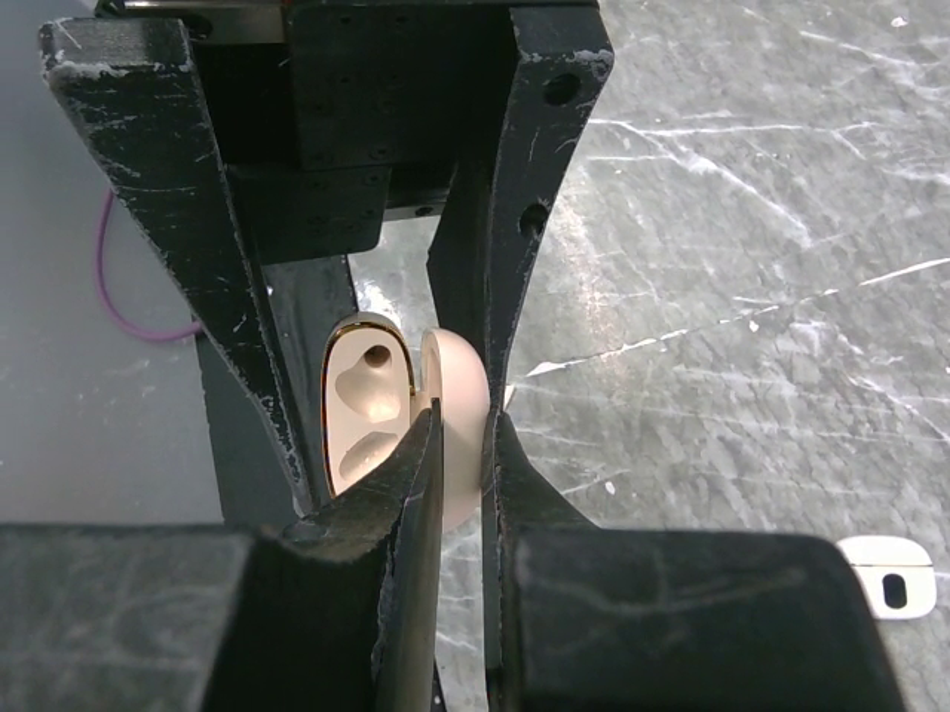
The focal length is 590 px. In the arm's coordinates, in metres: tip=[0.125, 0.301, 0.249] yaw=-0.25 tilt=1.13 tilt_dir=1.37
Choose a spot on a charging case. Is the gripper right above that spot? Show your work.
Charging case: pixel (374, 401)
Where the gripper would land: (520, 471)
Error right in the image ≈ -0.023 m
Error up in the image ≈ 0.005 m
Image right, in the arm's axes = (cos(yaw), sin(yaw)) = (cos(-0.25), sin(-0.25)) = (0.969, -0.247)
Image up, in the arm's axes = (-sin(yaw), cos(yaw)) = (0.247, 0.969)
Move = error right * image right + error up * image up = -0.023 * (0.969, -0.247) + 0.005 * (0.247, 0.969) = (-0.021, 0.011) m
Goal = tip + move = (0.125, 0.301) + (-0.021, 0.011) = (0.104, 0.312) m
Length of the move = sqrt((-0.021)^2 + 0.011^2) = 0.024 m
Lined up (within 0.02 m)? 0.024 >= 0.02, so no
